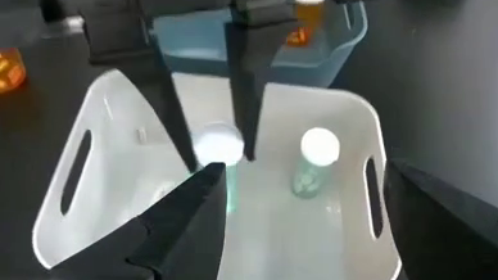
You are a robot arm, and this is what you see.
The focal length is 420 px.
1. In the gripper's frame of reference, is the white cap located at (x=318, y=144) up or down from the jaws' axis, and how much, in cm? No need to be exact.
down: 7 cm
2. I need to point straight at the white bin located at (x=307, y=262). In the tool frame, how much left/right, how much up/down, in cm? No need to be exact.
right: 1 cm; down: 15 cm
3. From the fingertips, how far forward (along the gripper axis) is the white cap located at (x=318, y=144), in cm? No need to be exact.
16 cm
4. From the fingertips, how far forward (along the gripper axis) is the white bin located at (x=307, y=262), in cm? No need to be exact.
14 cm
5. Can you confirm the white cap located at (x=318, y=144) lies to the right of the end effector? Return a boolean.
true
